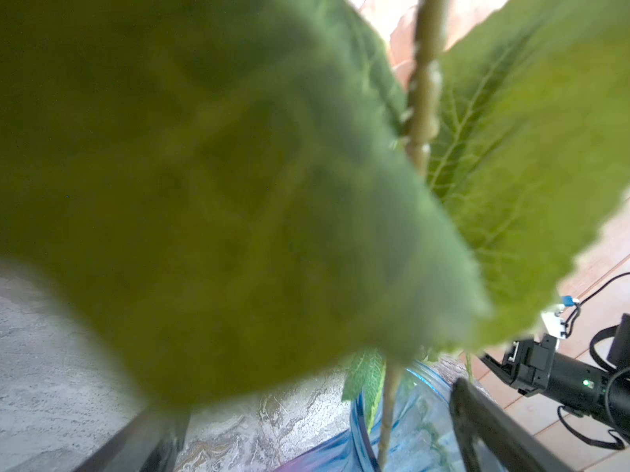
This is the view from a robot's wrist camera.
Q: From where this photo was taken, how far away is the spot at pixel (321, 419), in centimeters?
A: 36 centimeters
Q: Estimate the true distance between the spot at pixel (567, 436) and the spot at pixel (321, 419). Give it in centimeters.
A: 59 centimeters
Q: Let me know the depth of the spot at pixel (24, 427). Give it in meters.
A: 0.23 meters
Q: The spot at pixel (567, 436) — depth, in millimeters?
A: 551 millimeters
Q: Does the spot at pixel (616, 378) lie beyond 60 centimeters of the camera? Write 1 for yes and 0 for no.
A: 0
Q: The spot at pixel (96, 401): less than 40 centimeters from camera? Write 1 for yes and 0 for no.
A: 1
